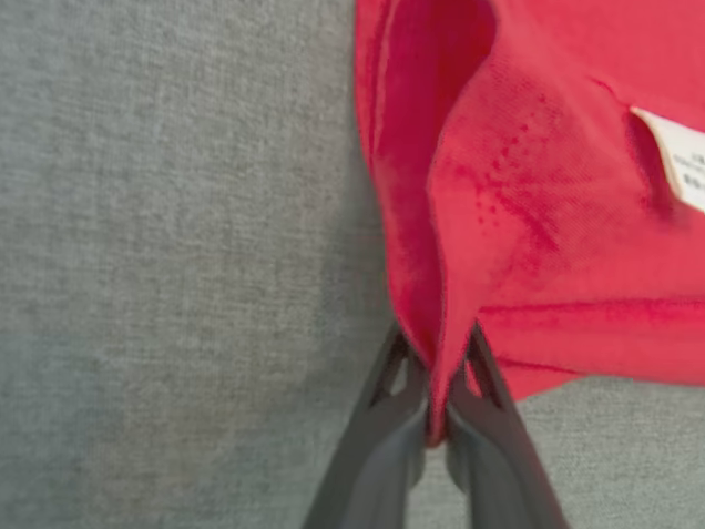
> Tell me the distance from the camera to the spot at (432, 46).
Around 0.120 m.
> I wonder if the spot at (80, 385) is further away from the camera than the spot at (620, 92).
Nope.
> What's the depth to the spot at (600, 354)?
Around 0.140 m.
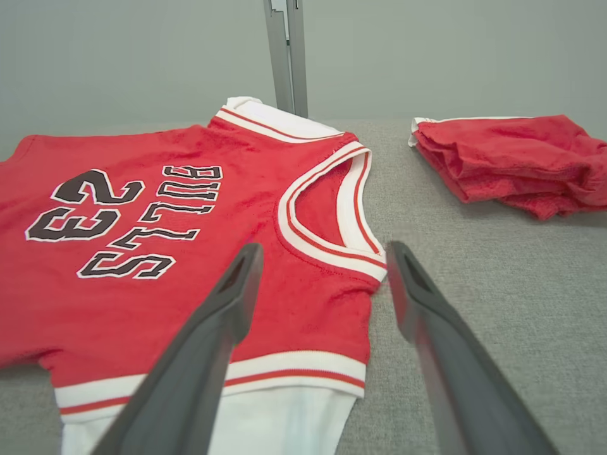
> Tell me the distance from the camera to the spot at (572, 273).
Around 0.212 m.
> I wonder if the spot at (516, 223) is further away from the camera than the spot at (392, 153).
Nope.
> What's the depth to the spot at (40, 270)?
Around 0.226 m.
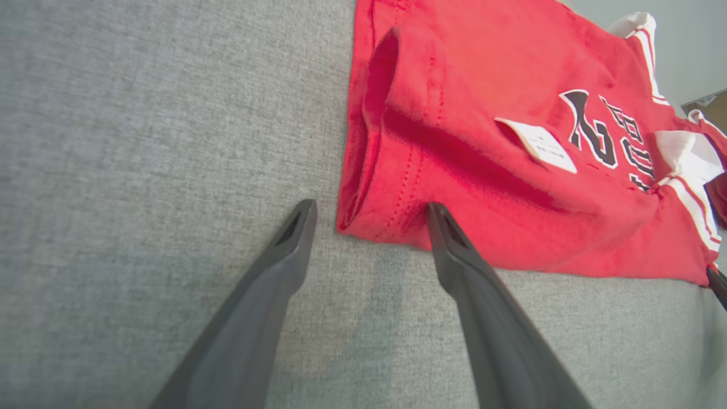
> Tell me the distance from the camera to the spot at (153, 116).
Around 0.083 m.
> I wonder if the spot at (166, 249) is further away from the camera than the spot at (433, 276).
Nope.
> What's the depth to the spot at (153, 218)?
Around 0.079 m.
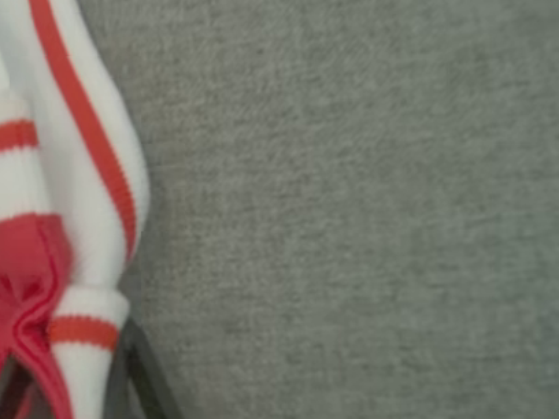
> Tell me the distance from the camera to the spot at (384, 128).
Around 0.115 m.
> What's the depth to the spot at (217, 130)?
Around 0.115 m.
